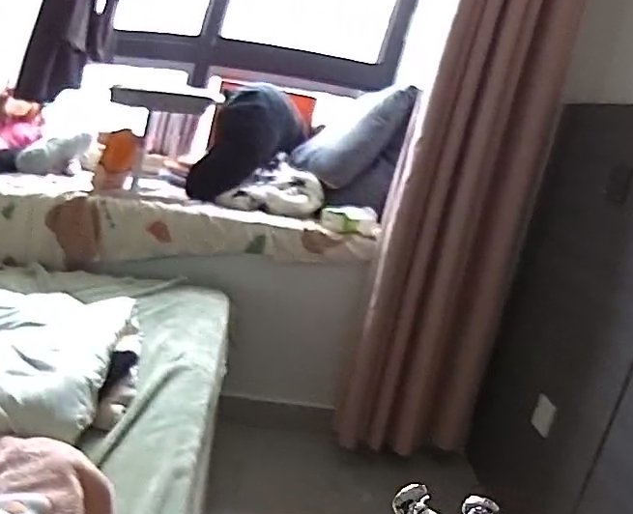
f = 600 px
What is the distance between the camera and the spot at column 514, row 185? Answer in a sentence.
The camera is separated from the spot at column 514, row 185 by 158.1 cm.
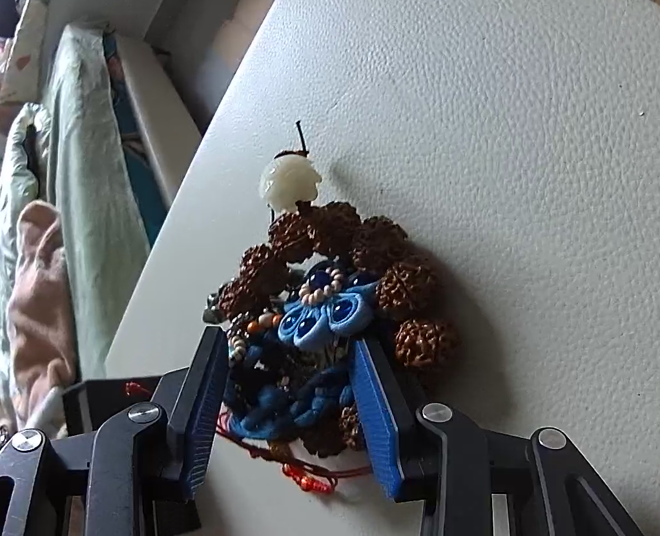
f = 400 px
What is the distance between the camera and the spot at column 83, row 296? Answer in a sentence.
The camera is separated from the spot at column 83, row 296 by 44.2 cm.
